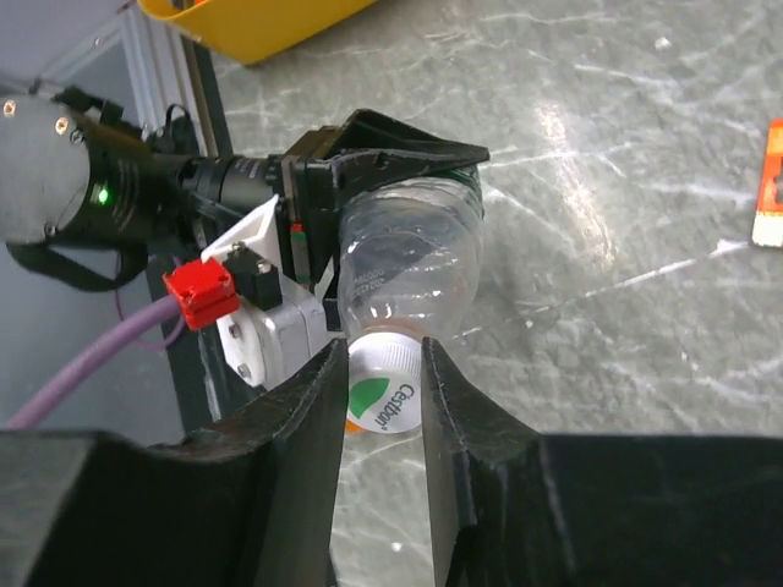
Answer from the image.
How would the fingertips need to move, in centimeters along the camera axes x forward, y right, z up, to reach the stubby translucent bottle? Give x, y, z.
4.8, 0.9, 4.2

